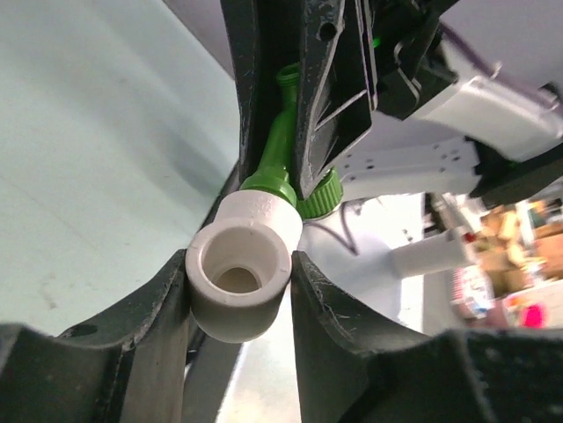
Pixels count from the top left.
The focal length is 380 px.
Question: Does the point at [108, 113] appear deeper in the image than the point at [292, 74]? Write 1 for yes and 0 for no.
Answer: 1

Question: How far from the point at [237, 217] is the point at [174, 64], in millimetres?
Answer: The distance separating the point at [174, 64] and the point at [237, 217] is roughly 548mm.

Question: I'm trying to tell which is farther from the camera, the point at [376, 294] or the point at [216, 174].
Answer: Between the point at [216, 174] and the point at [376, 294], the one that lies farther from the camera is the point at [376, 294].

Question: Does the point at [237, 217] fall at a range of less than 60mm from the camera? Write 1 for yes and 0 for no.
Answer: 0

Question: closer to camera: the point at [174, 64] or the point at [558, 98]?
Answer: Of the point at [558, 98] and the point at [174, 64], the one nearer the lens is the point at [558, 98].

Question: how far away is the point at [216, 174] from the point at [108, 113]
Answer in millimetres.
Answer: The distance from the point at [108, 113] to the point at [216, 174] is 182mm.

